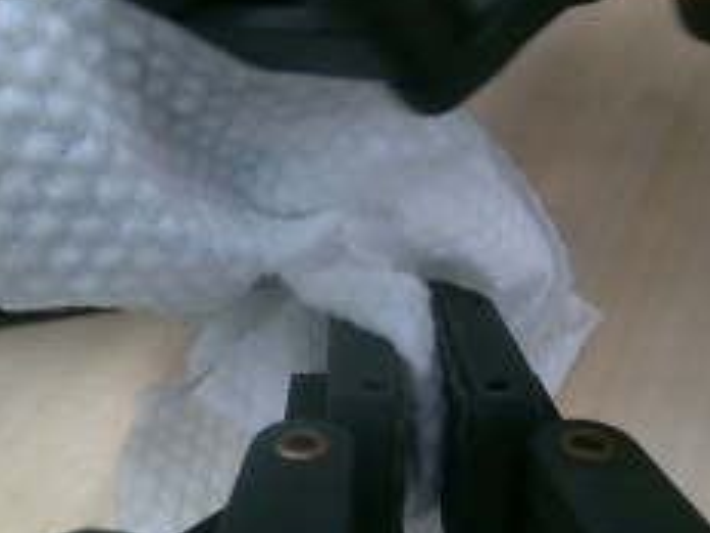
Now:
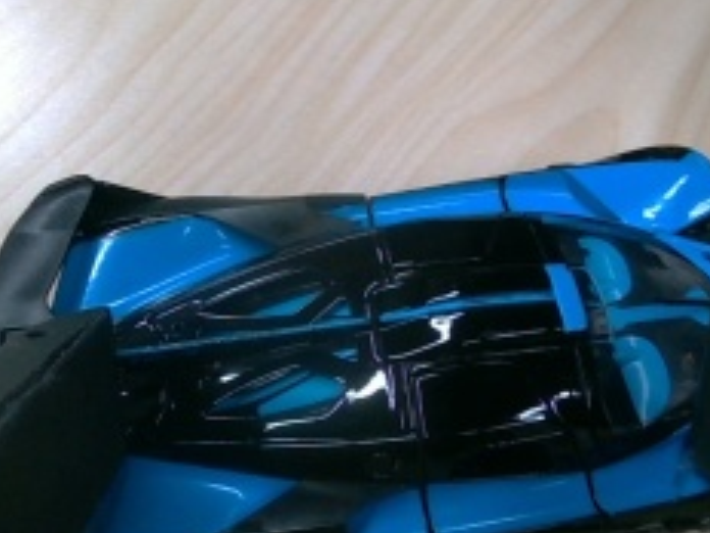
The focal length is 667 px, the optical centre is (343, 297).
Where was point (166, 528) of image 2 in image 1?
out of view
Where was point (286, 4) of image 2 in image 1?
out of view
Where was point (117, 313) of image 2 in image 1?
out of view
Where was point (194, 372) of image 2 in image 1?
out of view
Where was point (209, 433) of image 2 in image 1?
out of view
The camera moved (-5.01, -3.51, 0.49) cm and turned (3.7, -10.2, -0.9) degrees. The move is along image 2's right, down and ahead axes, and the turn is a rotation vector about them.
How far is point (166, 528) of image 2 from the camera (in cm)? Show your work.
In image 1: out of view, so can't triangulate
Depth ≈ 8.4 cm
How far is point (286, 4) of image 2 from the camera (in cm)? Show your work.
In image 1: out of view, so can't triangulate
Depth ≈ 18.2 cm
